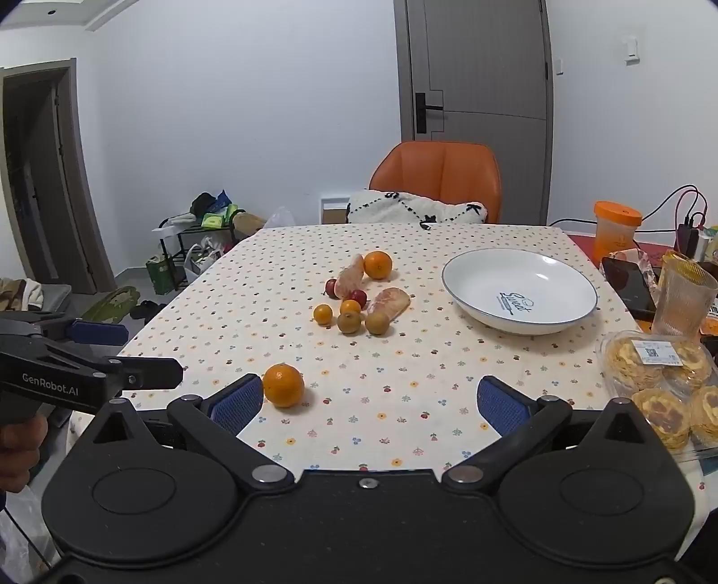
How far are the surface at [281, 202] and the surface at [225, 30] from each other, in m? 1.25
For this image, is the surface at [367, 201] less than 0.5m away from the camera? Answer yes or no. no
Is it the surface at [348, 142] or the surface at [422, 164] that's farther from the camera? surface at [348, 142]
From the camera, how far is the surface at [281, 202], in m? 2.01
distance camera the surface at [142, 87]
[m] 1.63
